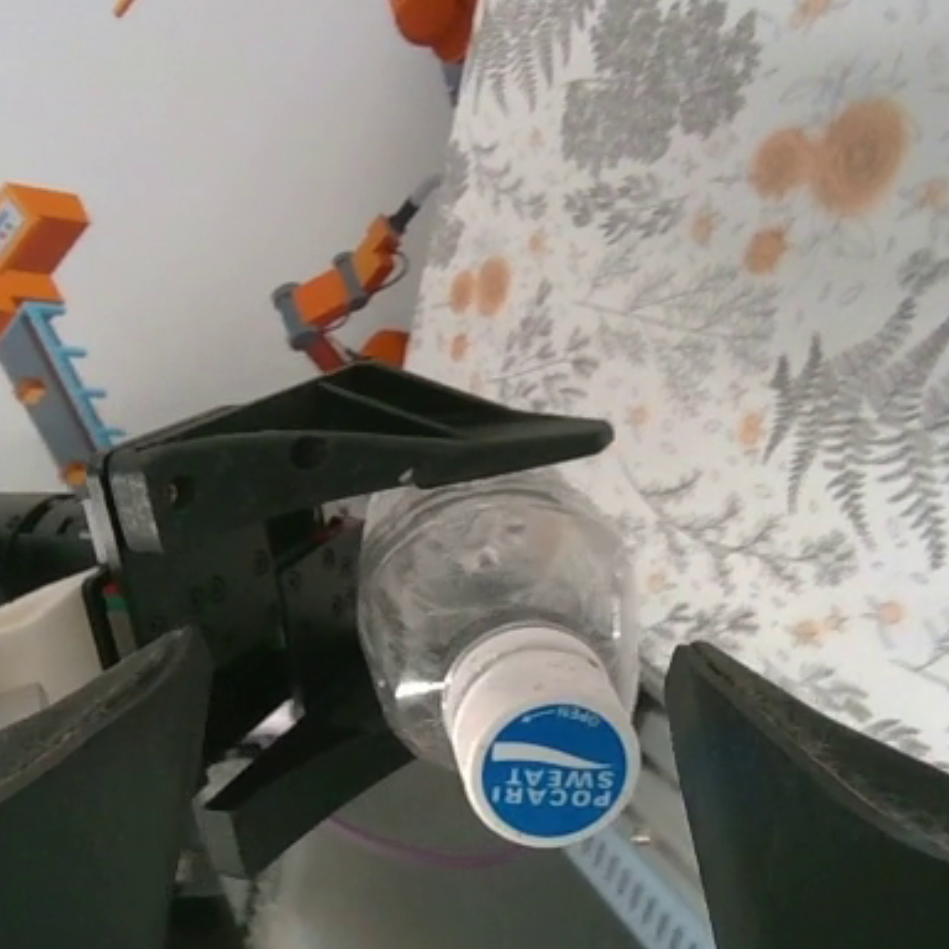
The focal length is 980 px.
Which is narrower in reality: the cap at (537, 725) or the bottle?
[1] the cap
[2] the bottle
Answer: [1]
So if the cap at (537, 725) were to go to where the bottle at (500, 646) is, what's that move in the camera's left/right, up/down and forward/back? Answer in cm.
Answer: Left: 0.5 centimetres, up: 1.0 centimetres, forward: 1.9 centimetres
